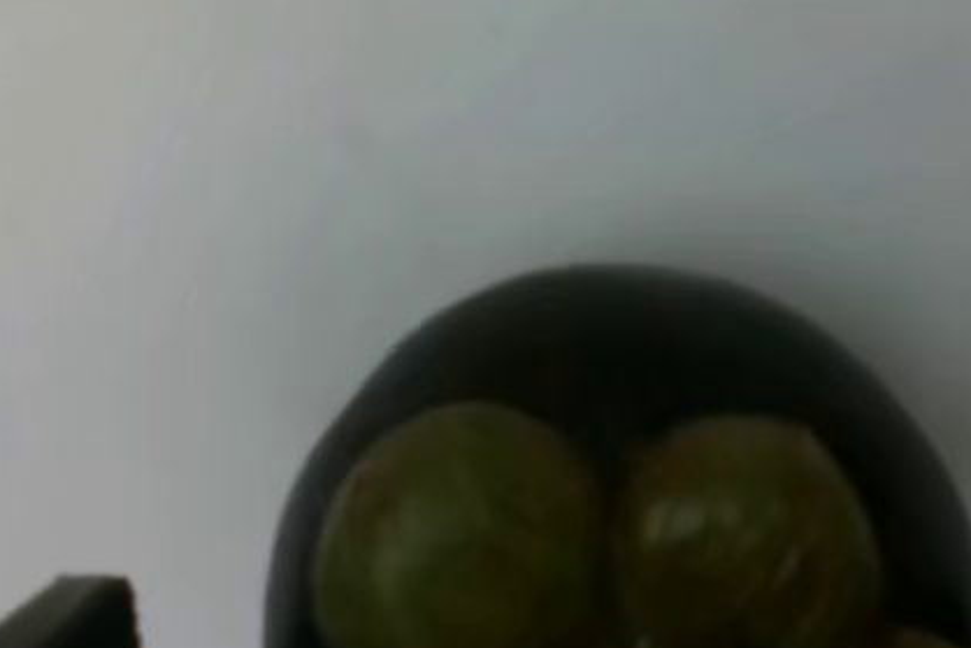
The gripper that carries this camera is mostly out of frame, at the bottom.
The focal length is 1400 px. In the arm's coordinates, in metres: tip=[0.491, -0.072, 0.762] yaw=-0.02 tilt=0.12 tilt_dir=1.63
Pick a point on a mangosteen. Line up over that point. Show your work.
Mangosteen: at (628, 530)
Going straight down, the gripper lands at: (623, 642)
Error right in the picture ≈ 0.000 m
Error up in the picture ≈ 0.016 m
Picture right, in the arm's axes = (cos(yaw), sin(yaw)) = (cos(-0.02), sin(-0.02)) = (1.000, -0.020)
Picture up, in the arm's axes = (-sin(yaw), cos(yaw)) = (0.020, 1.000)
Move = error right · picture right + error up · picture up = 0.000 · (1.000, -0.020) + 0.016 · (0.020, 1.000) = (0.000, 0.016) m
New position = tip + move = (0.491, -0.072) + (0.000, 0.016) = (0.491, -0.056) m
Distance to move = √(0.000² + 0.016²) = 0.016 m
Lined up before moving (within 0.02 m)? 0.016 < 0.02, so yes
